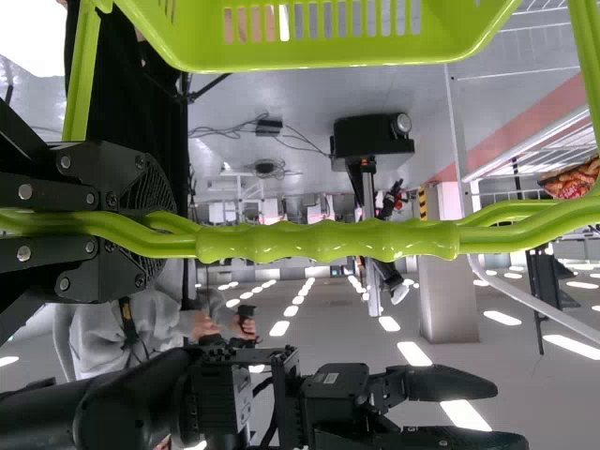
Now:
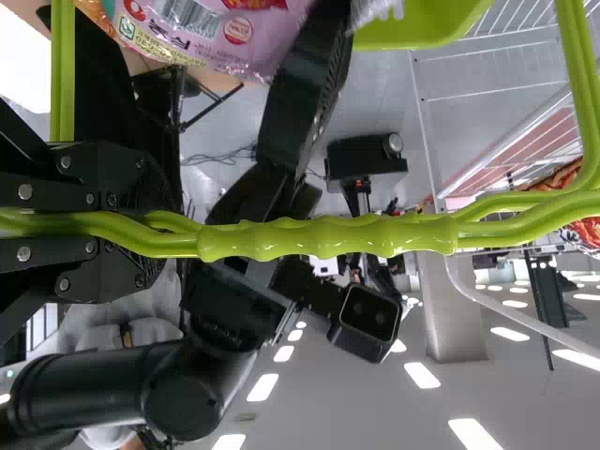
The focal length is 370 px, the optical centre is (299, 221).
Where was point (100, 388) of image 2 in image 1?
moved
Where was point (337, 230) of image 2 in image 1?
moved
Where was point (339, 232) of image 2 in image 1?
moved
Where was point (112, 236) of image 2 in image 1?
on the gripper
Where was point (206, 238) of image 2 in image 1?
moved
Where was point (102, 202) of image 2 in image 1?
on the gripper
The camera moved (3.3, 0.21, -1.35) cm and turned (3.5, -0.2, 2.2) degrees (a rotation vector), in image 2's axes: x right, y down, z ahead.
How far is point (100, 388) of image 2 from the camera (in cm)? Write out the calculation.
Match in image 1: it moved, so can't triangulate
Estimated depth ≈ 32.3 cm
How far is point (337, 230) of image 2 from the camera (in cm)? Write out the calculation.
Match in image 1: it moved, so can't triangulate
Estimated depth ≈ 13.5 cm
